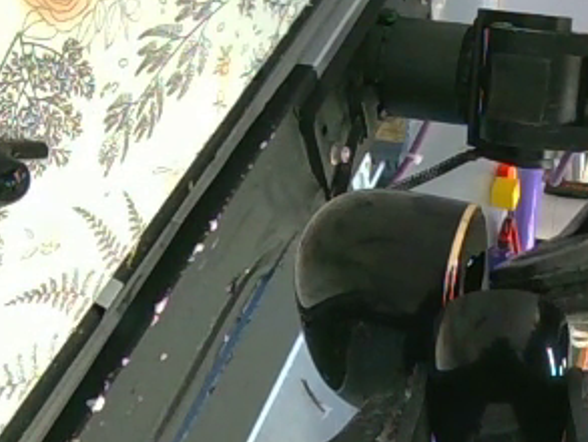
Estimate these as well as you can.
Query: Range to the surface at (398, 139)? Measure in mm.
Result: Approximately 618 mm.
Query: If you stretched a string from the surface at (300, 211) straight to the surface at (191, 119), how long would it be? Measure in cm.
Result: roughly 12.1 cm
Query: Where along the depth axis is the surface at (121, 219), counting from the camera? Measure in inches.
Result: The camera is 14.2 in from the surface at (121, 219).
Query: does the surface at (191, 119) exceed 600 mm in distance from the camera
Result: No
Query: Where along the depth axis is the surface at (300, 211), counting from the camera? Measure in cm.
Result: It's 50.1 cm away.
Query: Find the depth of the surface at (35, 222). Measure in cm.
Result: Somewhere near 32.0 cm.
